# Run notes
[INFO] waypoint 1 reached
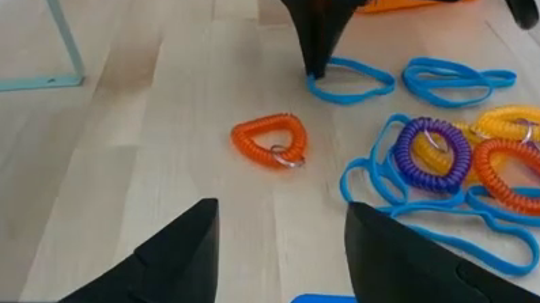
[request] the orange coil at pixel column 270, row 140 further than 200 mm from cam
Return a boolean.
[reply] True
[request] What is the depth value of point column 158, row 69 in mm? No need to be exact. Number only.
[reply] 383
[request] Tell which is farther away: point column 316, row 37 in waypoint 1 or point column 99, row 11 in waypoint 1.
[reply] point column 99, row 11 in waypoint 1
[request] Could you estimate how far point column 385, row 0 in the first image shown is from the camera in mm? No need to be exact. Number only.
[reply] 427
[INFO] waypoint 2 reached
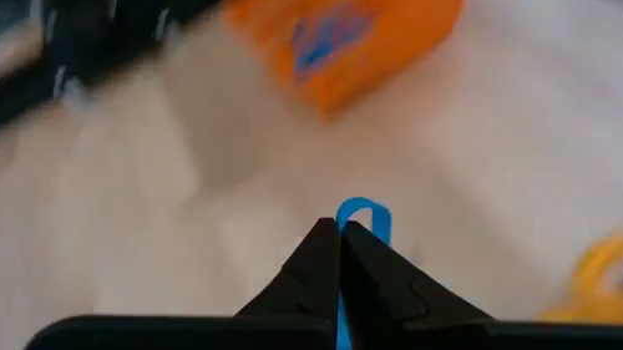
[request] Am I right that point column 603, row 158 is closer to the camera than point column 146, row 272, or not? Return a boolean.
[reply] True
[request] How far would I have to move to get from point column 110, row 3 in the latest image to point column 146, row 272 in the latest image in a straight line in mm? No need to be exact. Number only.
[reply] 243
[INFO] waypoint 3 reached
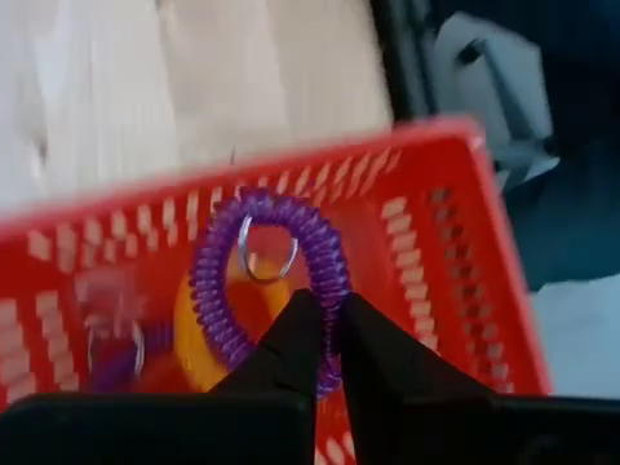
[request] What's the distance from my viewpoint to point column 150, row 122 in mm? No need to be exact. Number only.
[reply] 201
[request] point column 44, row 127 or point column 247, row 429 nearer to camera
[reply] point column 247, row 429
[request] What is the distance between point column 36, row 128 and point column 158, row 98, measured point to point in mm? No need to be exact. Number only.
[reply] 57
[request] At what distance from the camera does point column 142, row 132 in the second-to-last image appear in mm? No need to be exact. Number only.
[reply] 310
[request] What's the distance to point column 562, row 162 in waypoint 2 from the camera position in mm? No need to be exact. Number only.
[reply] 210
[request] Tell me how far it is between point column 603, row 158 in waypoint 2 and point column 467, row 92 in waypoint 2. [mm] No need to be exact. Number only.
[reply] 78
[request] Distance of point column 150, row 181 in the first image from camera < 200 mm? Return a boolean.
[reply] False
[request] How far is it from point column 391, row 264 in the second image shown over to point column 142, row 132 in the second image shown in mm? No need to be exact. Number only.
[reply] 279
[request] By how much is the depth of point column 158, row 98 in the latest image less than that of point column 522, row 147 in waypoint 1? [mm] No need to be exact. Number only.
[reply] 81
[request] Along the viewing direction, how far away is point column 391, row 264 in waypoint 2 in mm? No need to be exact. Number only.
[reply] 79
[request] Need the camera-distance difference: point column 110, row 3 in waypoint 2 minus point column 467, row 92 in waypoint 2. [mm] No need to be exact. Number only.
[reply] 96
